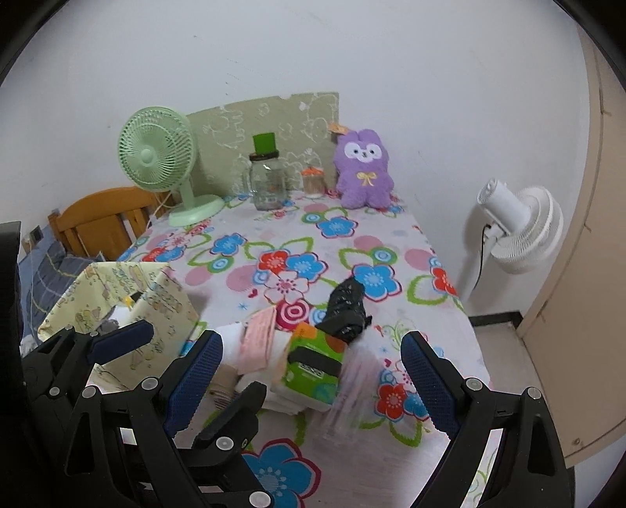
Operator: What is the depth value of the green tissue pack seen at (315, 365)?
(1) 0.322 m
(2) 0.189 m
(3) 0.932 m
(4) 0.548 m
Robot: (2) 0.189 m
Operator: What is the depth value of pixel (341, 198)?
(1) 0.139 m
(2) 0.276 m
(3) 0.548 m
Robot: (3) 0.548 m
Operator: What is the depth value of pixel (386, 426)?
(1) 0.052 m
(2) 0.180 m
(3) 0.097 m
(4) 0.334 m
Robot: (2) 0.180 m
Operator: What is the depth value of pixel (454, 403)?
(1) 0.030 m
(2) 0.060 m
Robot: (2) 0.060 m
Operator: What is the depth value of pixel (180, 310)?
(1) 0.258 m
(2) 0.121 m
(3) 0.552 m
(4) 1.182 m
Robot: (1) 0.258 m
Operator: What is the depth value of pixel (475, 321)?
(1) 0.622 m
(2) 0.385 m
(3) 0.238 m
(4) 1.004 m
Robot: (4) 1.004 m
